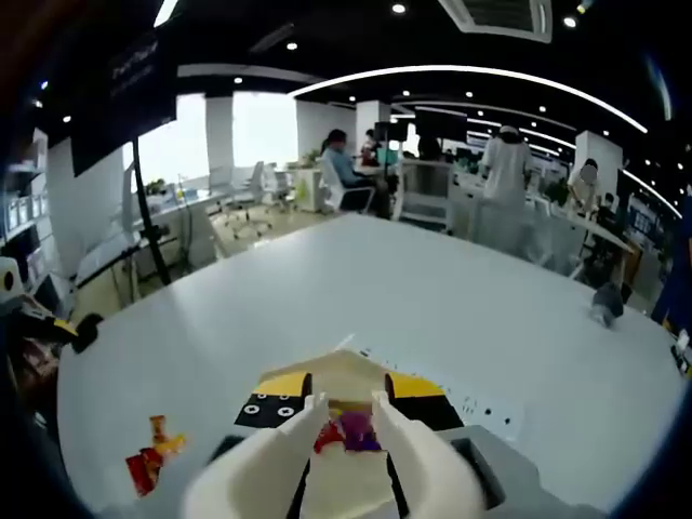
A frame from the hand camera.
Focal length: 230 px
Of point <330, 171> and point <395, 250>, the more remote from the camera is point <330, 171>.
Between point <254, 121> and point <367, 282>, the nearer to the camera turns out to be point <367, 282>.
Looking at point <265, 109> and point <475, 215>, the camera sits closer to point <475, 215>.
The direct distance between point <475, 215> and point <338, 403> works out to 0.778 metres.
Taking depth into account, point <330, 171> and point <367, 282> are 1.912 metres apart.
The camera sees point <338, 403> at a depth of 0.237 metres.
The straight-line distance between point <265, 109> and point <254, 121> is 0.413 metres.
